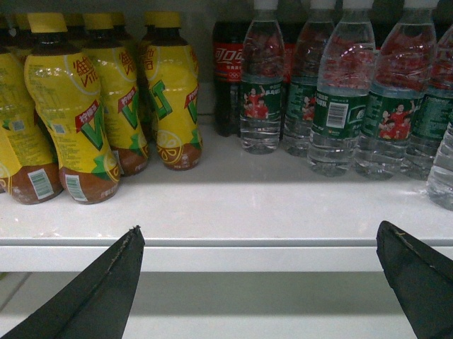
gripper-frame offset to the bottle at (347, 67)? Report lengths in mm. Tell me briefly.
Approximately 127 mm right, 13 mm up and 277 mm forward.
